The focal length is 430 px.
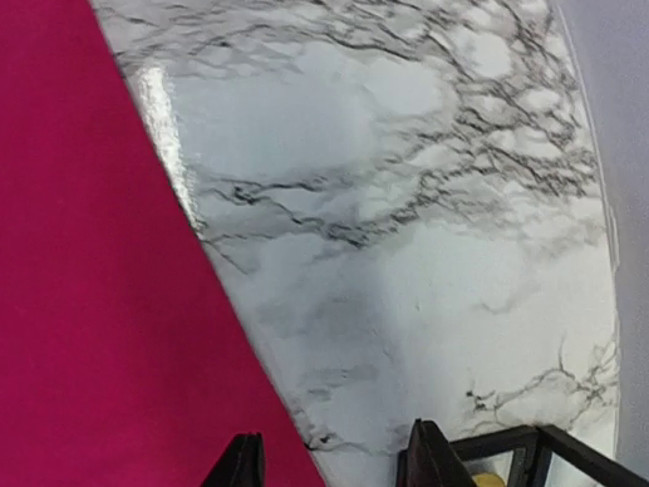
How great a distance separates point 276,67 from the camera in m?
0.149

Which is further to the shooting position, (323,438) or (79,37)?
(323,438)

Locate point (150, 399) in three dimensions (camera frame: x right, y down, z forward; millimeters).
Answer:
(-65, 59, 146)

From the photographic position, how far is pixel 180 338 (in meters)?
0.146

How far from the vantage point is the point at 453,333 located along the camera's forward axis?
170 millimetres

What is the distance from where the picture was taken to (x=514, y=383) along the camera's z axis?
179 millimetres

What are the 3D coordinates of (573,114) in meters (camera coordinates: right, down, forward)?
(0.117, -0.060, 0.174)

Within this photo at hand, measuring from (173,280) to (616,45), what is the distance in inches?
8.73

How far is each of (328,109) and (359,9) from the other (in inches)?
1.75

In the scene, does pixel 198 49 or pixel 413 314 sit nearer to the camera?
pixel 198 49

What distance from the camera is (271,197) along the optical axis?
0.152m

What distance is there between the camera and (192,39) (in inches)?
5.58

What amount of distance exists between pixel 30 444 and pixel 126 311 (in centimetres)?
7.9

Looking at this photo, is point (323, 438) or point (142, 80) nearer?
point (142, 80)

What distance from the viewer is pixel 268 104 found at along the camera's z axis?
14.9 cm

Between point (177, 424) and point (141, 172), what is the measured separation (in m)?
0.094

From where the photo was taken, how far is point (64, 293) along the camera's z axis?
137mm

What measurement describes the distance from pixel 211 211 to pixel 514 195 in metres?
0.122

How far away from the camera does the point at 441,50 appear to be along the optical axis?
160 mm

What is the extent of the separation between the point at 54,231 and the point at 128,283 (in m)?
0.034

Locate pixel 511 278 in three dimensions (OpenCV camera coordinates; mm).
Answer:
(80, 15, 173)
